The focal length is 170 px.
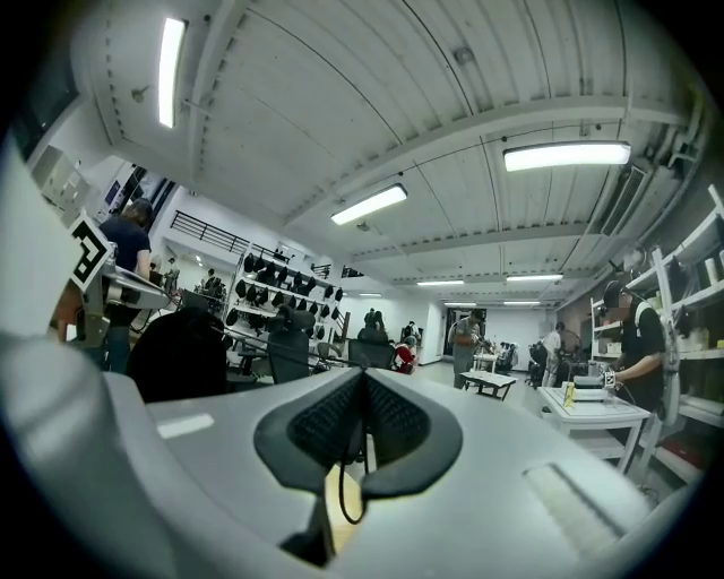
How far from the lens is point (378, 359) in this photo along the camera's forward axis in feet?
5.79

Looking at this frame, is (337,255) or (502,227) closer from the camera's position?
(502,227)

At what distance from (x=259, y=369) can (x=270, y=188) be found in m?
2.62

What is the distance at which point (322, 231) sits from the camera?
11.508 feet

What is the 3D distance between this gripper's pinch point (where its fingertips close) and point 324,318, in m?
3.36

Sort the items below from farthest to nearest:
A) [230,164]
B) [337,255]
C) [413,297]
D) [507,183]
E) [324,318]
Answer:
[413,297] → [337,255] → [324,318] → [230,164] → [507,183]

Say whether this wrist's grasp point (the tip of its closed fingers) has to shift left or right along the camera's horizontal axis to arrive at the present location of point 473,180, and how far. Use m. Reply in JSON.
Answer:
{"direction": "right", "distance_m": 1.256}

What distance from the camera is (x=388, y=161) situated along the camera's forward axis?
4.869ft

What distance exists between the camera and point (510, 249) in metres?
2.62

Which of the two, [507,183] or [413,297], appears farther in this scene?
[413,297]

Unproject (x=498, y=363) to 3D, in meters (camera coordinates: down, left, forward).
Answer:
(2.471, -4.117, 4.231)

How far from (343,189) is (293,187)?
35.91 inches

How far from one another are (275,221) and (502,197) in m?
3.85

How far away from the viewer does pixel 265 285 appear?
2.42 metres

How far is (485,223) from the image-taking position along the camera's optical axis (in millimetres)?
2240

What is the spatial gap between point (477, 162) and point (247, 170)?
9.908 feet

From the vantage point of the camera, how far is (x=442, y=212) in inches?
89.84

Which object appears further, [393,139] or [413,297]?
[413,297]

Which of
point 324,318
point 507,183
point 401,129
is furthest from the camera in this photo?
point 324,318

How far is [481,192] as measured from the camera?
1.74m

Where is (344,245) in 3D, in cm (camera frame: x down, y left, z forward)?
(-93.6, 51.8, 409.0)

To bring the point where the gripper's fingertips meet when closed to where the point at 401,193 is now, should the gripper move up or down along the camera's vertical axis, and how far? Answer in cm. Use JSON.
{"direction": "up", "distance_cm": 100.4}

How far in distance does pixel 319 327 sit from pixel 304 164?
2.71 metres

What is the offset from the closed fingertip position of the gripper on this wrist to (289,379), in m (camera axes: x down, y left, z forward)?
(0.523, 0.456, 0.795)

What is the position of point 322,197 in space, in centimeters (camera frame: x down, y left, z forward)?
(-124.8, 61.3, 225.7)

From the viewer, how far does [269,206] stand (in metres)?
2.87

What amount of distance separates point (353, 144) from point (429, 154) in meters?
0.80
